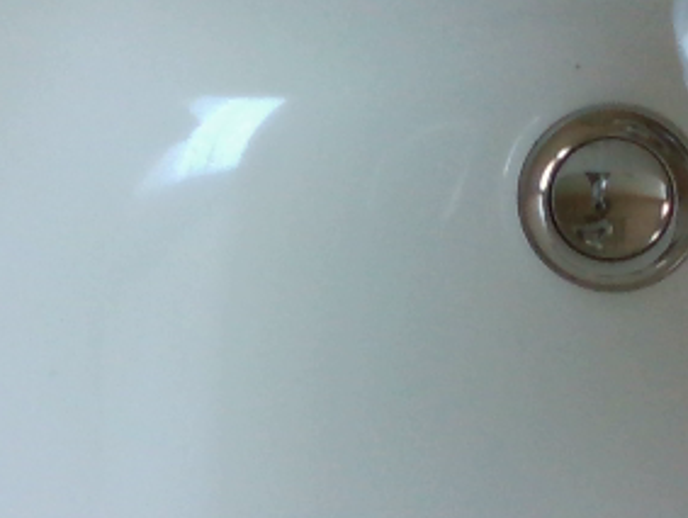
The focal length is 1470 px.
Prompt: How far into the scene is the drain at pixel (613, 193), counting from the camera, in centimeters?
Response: About 43.9 cm.

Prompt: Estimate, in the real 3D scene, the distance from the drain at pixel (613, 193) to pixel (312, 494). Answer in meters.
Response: Looks like 0.127 m.

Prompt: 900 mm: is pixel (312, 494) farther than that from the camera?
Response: No

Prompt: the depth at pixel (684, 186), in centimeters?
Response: Somewhere near 44.0 cm.

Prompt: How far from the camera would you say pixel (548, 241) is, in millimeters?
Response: Roughly 441 mm.

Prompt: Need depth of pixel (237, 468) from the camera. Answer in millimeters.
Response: It's roughly 432 mm from the lens.

